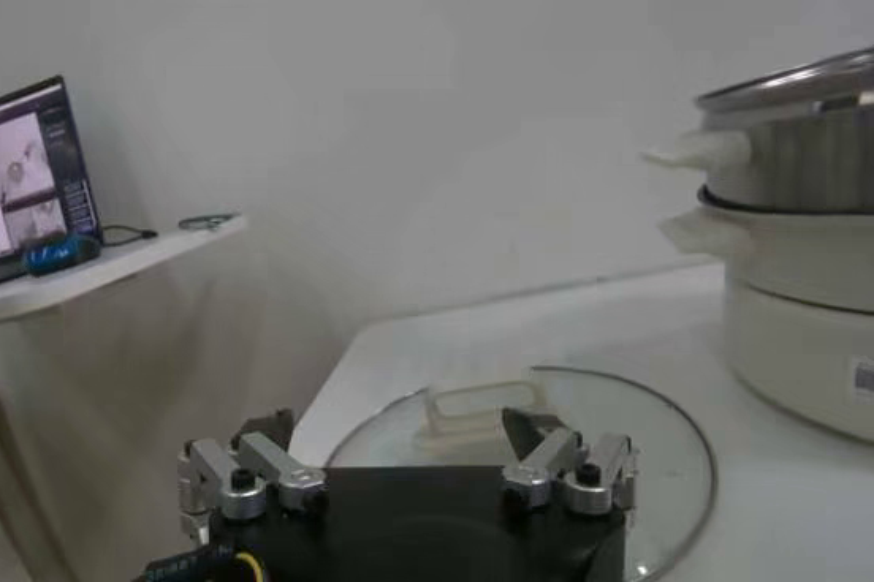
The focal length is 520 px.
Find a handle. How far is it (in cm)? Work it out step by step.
Pixel: (703, 151)
Endpoints: (646, 151), (751, 151)
Size in the image = 751 − 646 = 105 px
Physical size ≈ 7.0 cm
Depth = focal length × physical size ÷ size in the image = 520 × 7.0 ÷ 105 = 34.7 cm
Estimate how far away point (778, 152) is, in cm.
29.8
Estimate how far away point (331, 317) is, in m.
0.830
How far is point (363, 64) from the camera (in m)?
0.705
